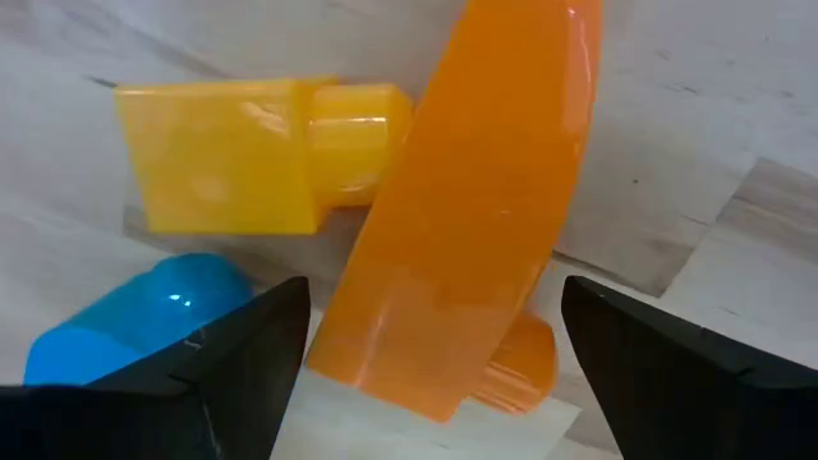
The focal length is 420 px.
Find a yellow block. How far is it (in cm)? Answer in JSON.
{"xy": [260, 152], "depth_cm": 8.5}
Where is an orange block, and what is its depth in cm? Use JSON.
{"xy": [464, 222], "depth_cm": 8.3}
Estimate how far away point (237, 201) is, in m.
0.089
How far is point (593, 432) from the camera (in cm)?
13.7
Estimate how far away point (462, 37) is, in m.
0.072
